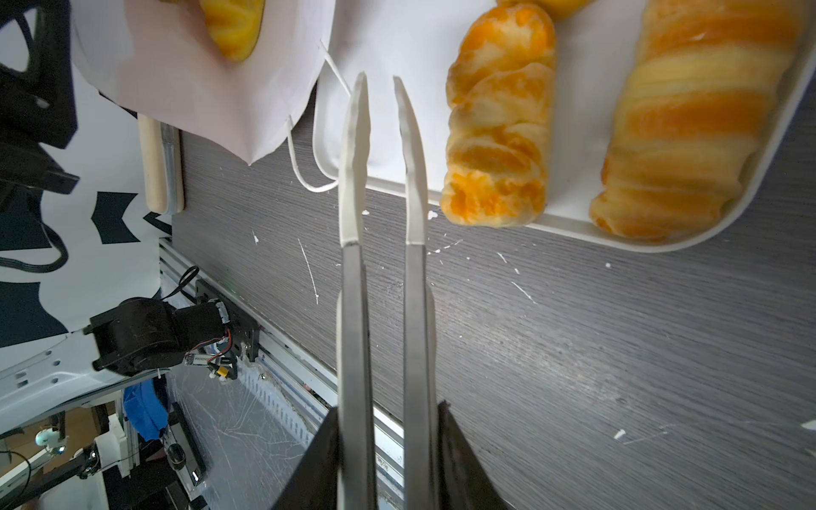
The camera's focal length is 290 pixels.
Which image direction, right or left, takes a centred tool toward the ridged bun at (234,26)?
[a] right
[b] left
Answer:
b
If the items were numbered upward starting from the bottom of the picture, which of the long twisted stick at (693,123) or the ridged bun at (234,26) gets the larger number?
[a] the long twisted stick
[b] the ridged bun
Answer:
b
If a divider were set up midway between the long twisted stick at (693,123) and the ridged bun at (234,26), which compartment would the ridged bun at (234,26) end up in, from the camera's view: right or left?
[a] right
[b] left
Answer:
b
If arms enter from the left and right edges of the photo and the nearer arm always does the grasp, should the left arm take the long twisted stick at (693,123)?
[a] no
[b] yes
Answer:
a
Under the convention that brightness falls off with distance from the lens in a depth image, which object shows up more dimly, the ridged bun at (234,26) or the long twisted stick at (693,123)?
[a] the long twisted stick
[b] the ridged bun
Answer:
b
